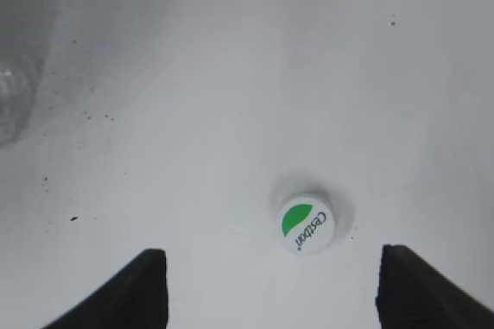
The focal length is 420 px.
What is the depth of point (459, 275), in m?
0.213
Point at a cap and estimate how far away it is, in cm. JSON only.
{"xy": [305, 225], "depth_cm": 20.6}
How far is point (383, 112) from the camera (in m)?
0.203
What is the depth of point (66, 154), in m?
0.229
